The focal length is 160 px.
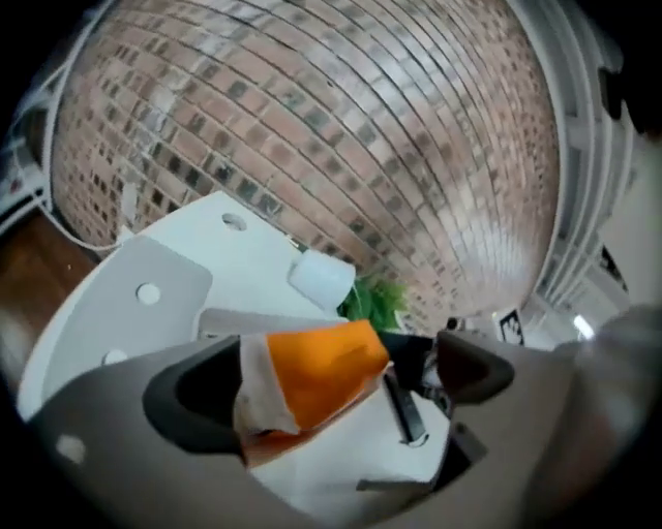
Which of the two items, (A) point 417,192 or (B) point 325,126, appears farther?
(A) point 417,192

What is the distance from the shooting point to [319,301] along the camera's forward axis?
0.321m

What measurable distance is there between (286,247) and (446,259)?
0.618 metres

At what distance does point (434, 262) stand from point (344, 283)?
0.466m

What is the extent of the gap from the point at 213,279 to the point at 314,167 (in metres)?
0.323

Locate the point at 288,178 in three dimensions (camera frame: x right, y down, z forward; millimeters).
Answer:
(-113, -209, 345)

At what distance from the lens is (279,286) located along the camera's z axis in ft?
0.953

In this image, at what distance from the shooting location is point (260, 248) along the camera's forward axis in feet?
1.029

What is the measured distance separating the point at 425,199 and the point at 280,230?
0.442m

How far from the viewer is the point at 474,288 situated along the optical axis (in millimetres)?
737

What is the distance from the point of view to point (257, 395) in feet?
0.457

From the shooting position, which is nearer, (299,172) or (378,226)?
(299,172)

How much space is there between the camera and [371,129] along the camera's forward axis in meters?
0.306

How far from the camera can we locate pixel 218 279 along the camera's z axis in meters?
0.198

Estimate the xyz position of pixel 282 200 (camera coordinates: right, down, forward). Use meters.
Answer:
(-0.132, -0.161, 0.373)

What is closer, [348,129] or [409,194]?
[348,129]

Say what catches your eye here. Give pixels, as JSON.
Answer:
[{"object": "pack", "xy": [322, 377]}]

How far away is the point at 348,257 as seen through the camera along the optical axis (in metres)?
0.498
